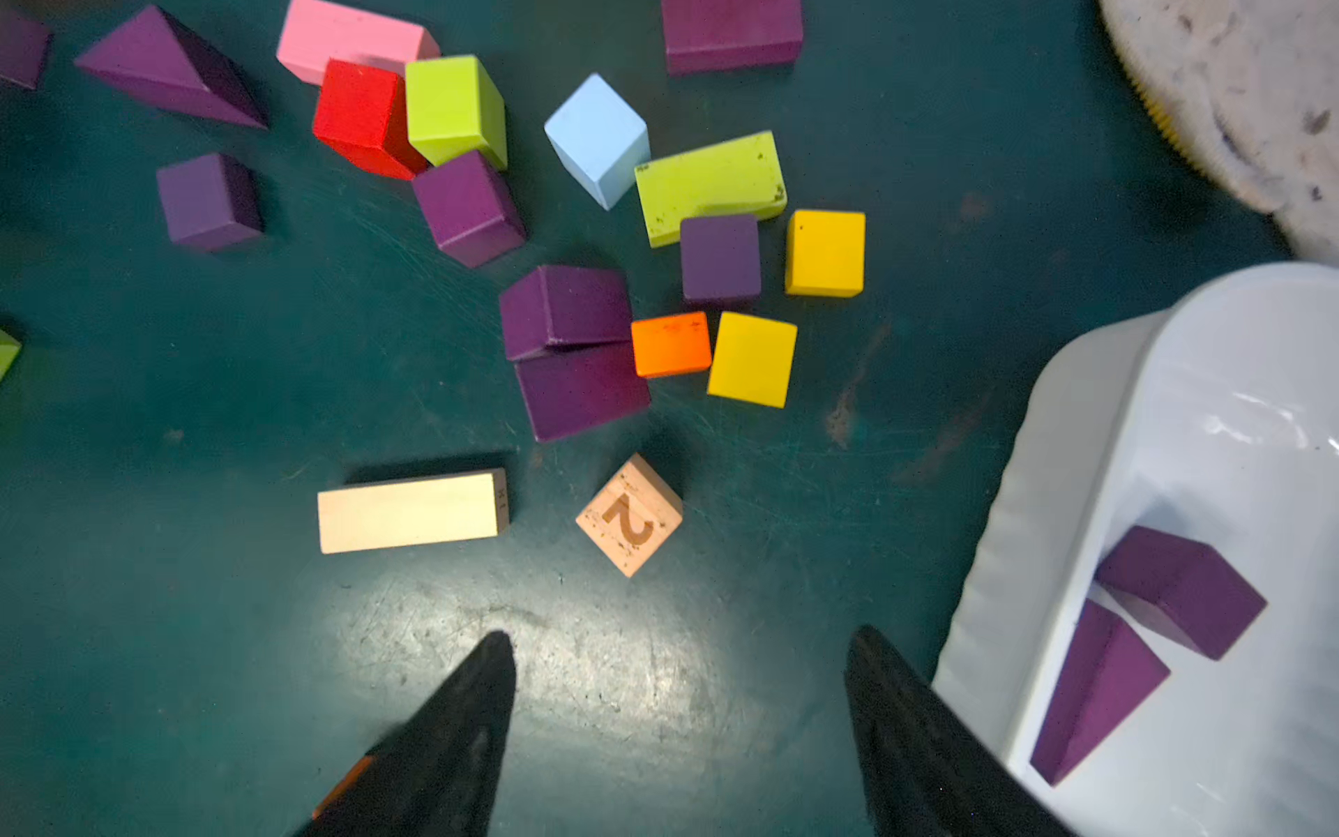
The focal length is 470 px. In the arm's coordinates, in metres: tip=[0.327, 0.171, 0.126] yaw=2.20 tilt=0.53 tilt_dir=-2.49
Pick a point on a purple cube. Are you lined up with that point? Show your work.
Purple cube: pixel (719, 257)
Where the gripper would land: (675, 537)
Offset right in the picture: about 0.017 m
Offset up in the picture: about 0.106 m
Picture right, in the arm's axes = (cos(yaw), sin(yaw)) = (cos(2.20), sin(2.20)) = (-0.589, 0.808)
Picture up, in the arm's axes = (-sin(yaw), cos(yaw)) = (-0.808, -0.589)
Move = offset right * picture right + offset up * picture up = 0.017 * (-0.589, 0.808) + 0.106 * (-0.808, -0.589) = (-0.096, -0.049) m
New position = tip + move = (0.327, 0.171) + (-0.096, -0.049) = (0.231, 0.122) m
Length of the move = sqrt((-0.096)^2 + (-0.049)^2) = 0.108 m
Lined up (within 0.02 m)? 0.108 >= 0.02, so no
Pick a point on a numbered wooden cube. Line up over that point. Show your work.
Numbered wooden cube: pixel (630, 516)
Where the gripper would land: (675, 537)
Offset right in the picture: about -0.017 m
Offset up in the picture: about 0.014 m
Picture right, in the arm's axes = (cos(yaw), sin(yaw)) = (cos(2.20), sin(2.20)) = (-0.589, 0.808)
Picture up, in the arm's axes = (-sin(yaw), cos(yaw)) = (-0.808, -0.589)
Move = offset right * picture right + offset up * picture up = -0.017 * (-0.589, 0.808) + 0.014 * (-0.808, -0.589) = (-0.001, -0.022) m
New position = tip + move = (0.327, 0.171) + (-0.001, -0.022) = (0.326, 0.149) m
Length of the move = sqrt((-0.001)^2 + (-0.022)^2) = 0.022 m
Already lined up (within 0.02 m)? 0.022 >= 0.02, so no
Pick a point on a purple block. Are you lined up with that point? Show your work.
Purple block: pixel (1181, 590)
Where the gripper would land: (675, 537)
Offset right in the picture: about 0.186 m
Offset up in the picture: about -0.010 m
Picture right, in the arm's axes = (cos(yaw), sin(yaw)) = (cos(2.20), sin(2.20)) = (-0.589, 0.808)
Picture up, in the arm's axes = (-sin(yaw), cos(yaw)) = (-0.808, -0.589)
Move = offset right * picture right + offset up * picture up = 0.186 * (-0.589, 0.808) + (-0.010) * (-0.808, -0.589) = (-0.101, 0.156) m
New position = tip + move = (0.327, 0.171) + (-0.101, 0.156) = (0.226, 0.327) m
Length of the move = sqrt((-0.101)^2 + 0.156^2) = 0.186 m
Lined up (within 0.02 m)? 0.186 >= 0.02, so no
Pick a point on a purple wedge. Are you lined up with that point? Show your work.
Purple wedge: pixel (1097, 688)
Where the gripper would land: (675, 537)
Offset right in the picture: about 0.153 m
Offset up in the picture: about -0.043 m
Picture right, in the arm's axes = (cos(yaw), sin(yaw)) = (cos(2.20), sin(2.20)) = (-0.589, 0.808)
Picture up, in the arm's axes = (-sin(yaw), cos(yaw)) = (-0.808, -0.589)
Move = offset right * picture right + offset up * picture up = 0.153 * (-0.589, 0.808) + (-0.043) * (-0.808, -0.589) = (-0.055, 0.149) m
New position = tip + move = (0.327, 0.171) + (-0.055, 0.149) = (0.272, 0.320) m
Length of the move = sqrt((-0.055)^2 + 0.149^2) = 0.159 m
Lined up (within 0.02 m)? 0.159 >= 0.02, so no
